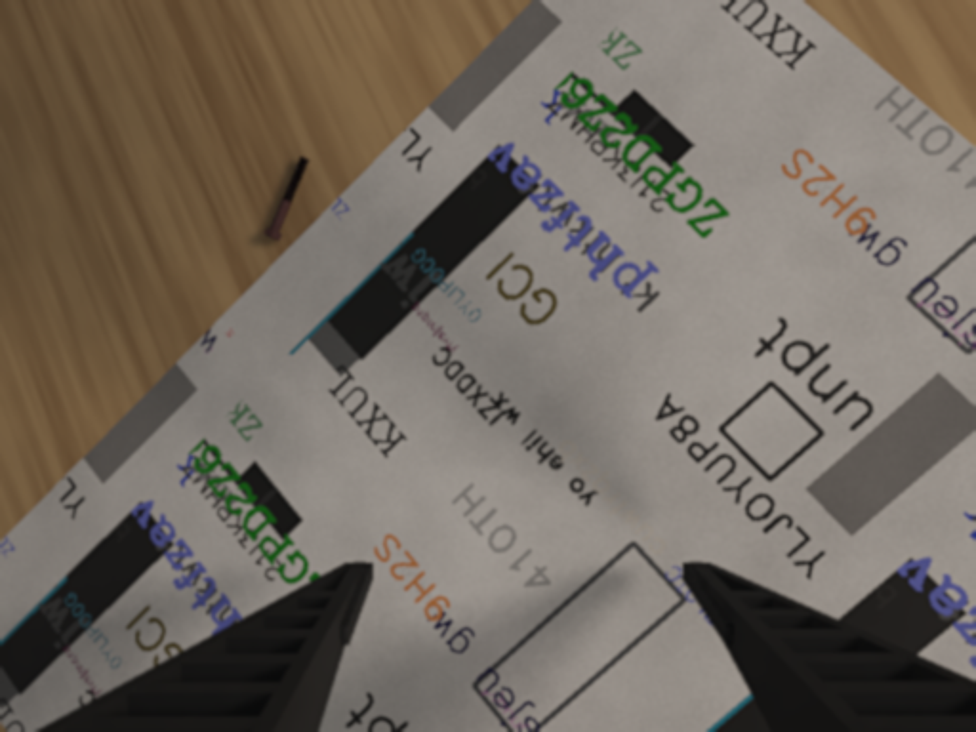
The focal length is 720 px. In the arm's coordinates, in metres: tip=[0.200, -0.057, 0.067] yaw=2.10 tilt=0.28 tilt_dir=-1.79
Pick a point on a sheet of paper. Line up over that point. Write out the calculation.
Sheet of paper: at (561, 395)
Going straight down, the gripper lands at: (540, 552)
Gap right in the picture ≈ 0.005 m
Gap up in the picture ≈ 0.040 m
Picture right, in the arm's axes = (cos(yaw), sin(yaw)) = (cos(2.10), sin(2.10)) = (-0.505, 0.863)
Picture up, in the arm's axes = (-sin(yaw), cos(yaw)) = (-0.863, -0.505)
Move = gap right × picture right + gap up × picture up = 0.005 × (-0.505, 0.863) + 0.040 × (-0.863, -0.505) = (-0.037, -0.016) m
New position = tip + move = (0.200, -0.057) + (-0.037, -0.016) = (0.163, -0.073) m
Distance to move = √((-0.037)² + (-0.016)²) = 0.040 m
Lined up to begin with (within 0.02 m)? 0.040 ≥ 0.02, so no
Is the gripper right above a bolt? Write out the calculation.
Bolt: at (286, 201)
Going straight down, the gripper lands at: (540, 552)
Gap right in the picture ≈ -0.070 m
Gap up in the picture ≈ 0.094 m
Picture right, in the arm's axes = (cos(yaw), sin(yaw)) = (cos(2.10), sin(2.10)) = (-0.505, 0.863)
Picture up, in the arm's axes = (-sin(yaw), cos(yaw)) = (-0.863, -0.505)
Move = gap right × picture right + gap up × picture up = -0.070 × (-0.505, 0.863) + 0.094 × (-0.863, -0.505) = (-0.046, -0.108) m
New position = tip + move = (0.200, -0.057) + (-0.046, -0.108) = (0.154, -0.165) m
Distance to move = √((-0.046)² + (-0.108)²) = 0.117 m
Lined up (within 0.02 m)? 0.117 ≥ 0.02, so no
